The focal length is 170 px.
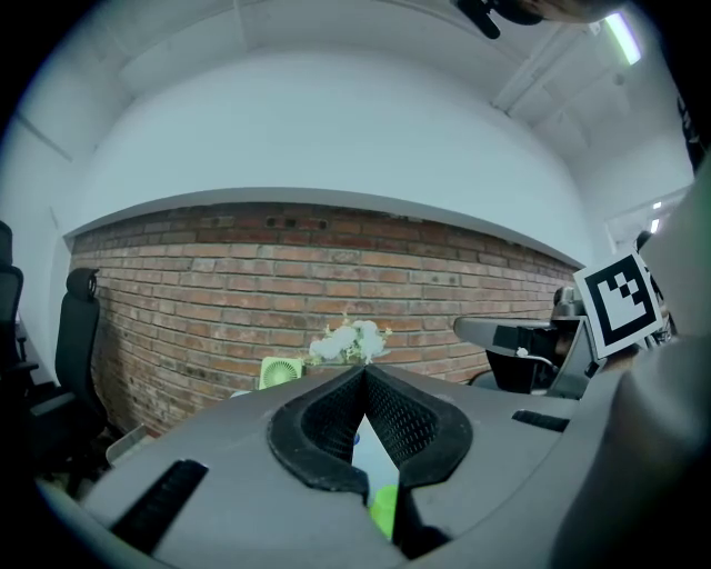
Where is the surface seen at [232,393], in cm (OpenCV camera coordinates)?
(-46.4, 40.1, 46.0)

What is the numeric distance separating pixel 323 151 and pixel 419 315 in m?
0.666

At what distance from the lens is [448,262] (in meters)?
0.653

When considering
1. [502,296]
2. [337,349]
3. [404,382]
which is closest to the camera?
[404,382]

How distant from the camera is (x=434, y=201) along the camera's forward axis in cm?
50.8

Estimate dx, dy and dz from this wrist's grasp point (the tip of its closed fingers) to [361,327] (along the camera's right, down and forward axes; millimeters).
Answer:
(-5, 61, 326)

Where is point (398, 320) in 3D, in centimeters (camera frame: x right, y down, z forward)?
(13.6, 13.3, 59.2)

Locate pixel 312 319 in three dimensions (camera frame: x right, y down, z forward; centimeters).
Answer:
(-16.0, 12.0, 54.6)

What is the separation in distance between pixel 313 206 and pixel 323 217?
0.061m

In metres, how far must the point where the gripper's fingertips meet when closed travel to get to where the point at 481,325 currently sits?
0.097

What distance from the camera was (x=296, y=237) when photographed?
0.569 m

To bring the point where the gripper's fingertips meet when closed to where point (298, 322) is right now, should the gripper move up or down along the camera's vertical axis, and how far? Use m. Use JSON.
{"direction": "down", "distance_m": 0.077}

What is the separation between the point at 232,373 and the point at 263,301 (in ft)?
0.966

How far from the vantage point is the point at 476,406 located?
0.054 metres

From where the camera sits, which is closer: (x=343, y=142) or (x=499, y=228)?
(x=343, y=142)

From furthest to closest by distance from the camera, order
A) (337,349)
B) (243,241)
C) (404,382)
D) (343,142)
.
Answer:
(243,241), (343,142), (337,349), (404,382)

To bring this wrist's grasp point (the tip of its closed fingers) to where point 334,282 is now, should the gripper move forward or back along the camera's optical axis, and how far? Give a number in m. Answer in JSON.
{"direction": "forward", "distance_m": 0.463}

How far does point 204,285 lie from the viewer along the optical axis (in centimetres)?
49.3

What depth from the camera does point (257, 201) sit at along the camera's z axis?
1.675 ft

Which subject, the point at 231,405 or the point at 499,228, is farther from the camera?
the point at 499,228

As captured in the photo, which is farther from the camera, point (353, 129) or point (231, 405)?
point (353, 129)

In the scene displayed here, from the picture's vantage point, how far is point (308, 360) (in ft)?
1.724

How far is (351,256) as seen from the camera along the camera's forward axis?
0.593 metres

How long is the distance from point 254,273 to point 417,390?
0.613 metres

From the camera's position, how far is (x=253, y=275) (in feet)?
1.742

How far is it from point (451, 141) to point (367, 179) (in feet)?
1.671

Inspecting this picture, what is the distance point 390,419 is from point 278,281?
1.832 ft
